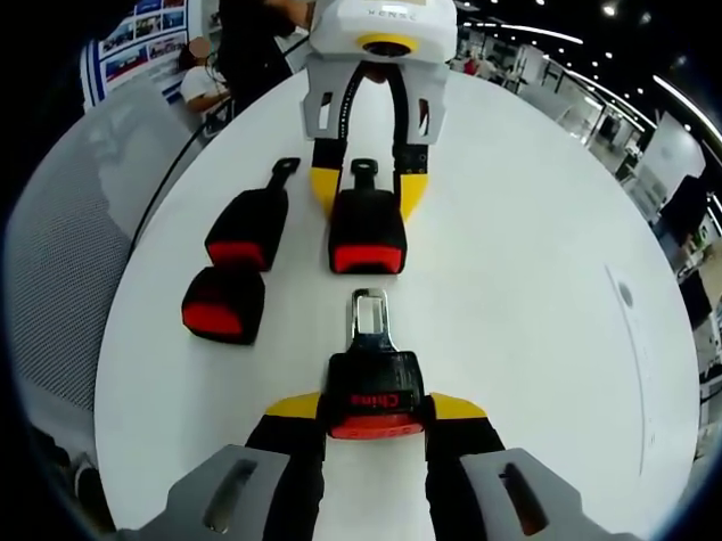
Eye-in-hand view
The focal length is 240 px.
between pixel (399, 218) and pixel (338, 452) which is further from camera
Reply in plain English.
Of the pair pixel (399, 218) and pixel (338, 452), the one farther out is pixel (399, 218).
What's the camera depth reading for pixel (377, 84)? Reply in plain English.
Relative to the camera, pixel (377, 84) sits at a depth of 512 millimetres.
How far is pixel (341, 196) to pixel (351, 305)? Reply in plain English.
Measured in 3D, the distance from pixel (341, 196) to pixel (351, 305) is 84 millimetres.
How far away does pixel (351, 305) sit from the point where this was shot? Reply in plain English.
From the lens, pixel (351, 305) is about 161 millimetres away.
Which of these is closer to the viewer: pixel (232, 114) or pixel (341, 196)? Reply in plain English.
Between pixel (232, 114) and pixel (341, 196), the one closer to the camera is pixel (341, 196).
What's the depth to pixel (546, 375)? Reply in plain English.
The image puts pixel (546, 375) at a depth of 134 millimetres.
